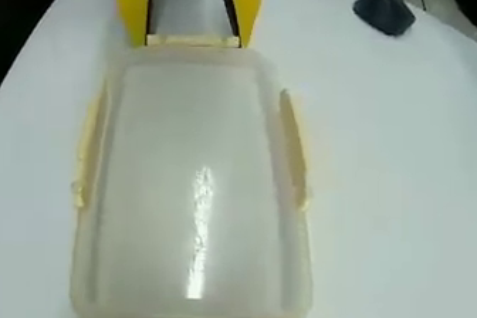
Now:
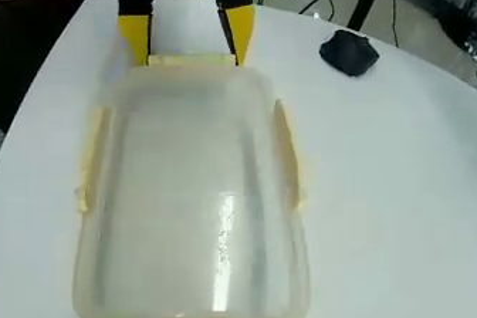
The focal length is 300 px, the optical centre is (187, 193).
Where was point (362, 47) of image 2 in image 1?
[397, 6]
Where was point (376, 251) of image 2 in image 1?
[429, 231]
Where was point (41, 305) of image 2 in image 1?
[30, 301]
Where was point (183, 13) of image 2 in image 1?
out of view
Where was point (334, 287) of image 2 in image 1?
[386, 274]
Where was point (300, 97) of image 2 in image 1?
[335, 52]
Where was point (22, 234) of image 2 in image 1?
[7, 214]
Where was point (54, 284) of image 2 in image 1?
[45, 275]
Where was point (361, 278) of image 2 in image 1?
[414, 264]
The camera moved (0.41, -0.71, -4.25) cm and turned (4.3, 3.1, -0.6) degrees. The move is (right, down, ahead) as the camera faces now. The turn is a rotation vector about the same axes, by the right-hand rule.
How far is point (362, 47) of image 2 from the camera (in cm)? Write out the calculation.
In image 1: (397, 6)
Lens distortion: too large to triangulate
Depth by eye ~ 28.8 cm
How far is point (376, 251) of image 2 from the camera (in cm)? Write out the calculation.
In image 1: (429, 231)
Lens distortion: too large to triangulate
Depth by eye ~ 20.1 cm
